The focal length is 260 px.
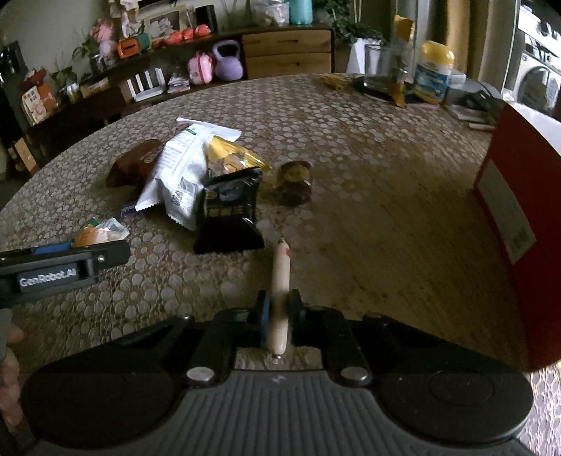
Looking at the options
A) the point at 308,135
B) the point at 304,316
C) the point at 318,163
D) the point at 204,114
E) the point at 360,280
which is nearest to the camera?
the point at 304,316

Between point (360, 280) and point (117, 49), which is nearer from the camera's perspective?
point (360, 280)

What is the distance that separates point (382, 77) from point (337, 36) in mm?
1146

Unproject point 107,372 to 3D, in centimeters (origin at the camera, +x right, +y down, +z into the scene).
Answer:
(-4.2, 3.4, 4.8)

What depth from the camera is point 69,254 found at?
10.4 cm

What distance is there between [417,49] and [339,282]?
5.203 feet

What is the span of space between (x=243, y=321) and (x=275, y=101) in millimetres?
375

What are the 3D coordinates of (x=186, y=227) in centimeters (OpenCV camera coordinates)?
(-8.1, -0.6, 22.1)

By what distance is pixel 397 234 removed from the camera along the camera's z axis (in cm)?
19.8

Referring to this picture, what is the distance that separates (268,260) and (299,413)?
15.1 cm

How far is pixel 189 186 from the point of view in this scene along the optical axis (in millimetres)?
211

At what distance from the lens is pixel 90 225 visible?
0.186 meters

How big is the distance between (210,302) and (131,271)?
0.083m

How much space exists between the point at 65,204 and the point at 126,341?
1.103 ft

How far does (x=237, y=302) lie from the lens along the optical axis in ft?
0.570

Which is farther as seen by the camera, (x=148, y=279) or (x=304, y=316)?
(x=148, y=279)

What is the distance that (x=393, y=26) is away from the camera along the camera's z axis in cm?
108.0

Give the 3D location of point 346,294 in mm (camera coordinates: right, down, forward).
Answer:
(46, 41, 170)

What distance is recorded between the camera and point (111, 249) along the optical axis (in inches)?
5.91

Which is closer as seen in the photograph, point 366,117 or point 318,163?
point 318,163

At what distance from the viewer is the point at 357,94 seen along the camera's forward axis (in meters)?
0.380

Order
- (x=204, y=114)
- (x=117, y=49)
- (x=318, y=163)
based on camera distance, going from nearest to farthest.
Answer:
(x=318, y=163)
(x=204, y=114)
(x=117, y=49)

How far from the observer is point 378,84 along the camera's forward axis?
0.376 meters
